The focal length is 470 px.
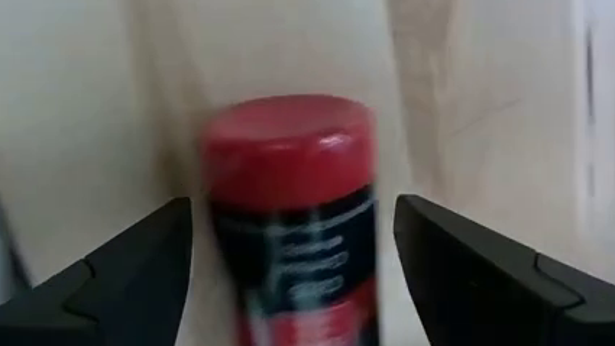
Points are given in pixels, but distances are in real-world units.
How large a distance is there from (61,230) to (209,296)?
42mm

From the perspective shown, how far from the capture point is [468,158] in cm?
12.7

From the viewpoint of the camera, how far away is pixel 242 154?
8.9cm

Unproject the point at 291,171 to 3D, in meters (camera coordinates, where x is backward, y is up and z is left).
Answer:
(-0.088, 0.000, 0.003)

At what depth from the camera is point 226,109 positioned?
0.358 ft

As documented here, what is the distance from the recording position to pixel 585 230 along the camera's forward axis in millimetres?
142

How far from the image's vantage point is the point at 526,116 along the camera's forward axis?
0.125 meters

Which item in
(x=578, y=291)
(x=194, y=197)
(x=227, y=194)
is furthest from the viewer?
(x=194, y=197)

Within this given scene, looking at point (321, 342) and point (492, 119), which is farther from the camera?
point (492, 119)

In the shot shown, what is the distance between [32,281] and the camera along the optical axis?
117mm

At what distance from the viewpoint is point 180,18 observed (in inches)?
3.92

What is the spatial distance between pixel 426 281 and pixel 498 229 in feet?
0.144

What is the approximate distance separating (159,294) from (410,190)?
0.072 metres

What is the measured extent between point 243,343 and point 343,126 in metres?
0.053

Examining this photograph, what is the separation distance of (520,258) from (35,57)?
0.103 m

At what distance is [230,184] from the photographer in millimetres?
92

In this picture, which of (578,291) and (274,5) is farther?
(274,5)

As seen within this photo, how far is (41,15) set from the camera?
0.094 meters

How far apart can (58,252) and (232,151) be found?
60 millimetres

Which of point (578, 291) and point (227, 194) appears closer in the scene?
point (578, 291)

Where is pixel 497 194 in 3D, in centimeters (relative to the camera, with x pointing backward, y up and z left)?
(-13.3, -0.6, -5.1)

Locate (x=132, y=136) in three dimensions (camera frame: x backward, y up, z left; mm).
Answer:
(-108, 9, 42)

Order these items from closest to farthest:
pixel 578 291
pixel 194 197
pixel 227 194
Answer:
pixel 578 291, pixel 227 194, pixel 194 197
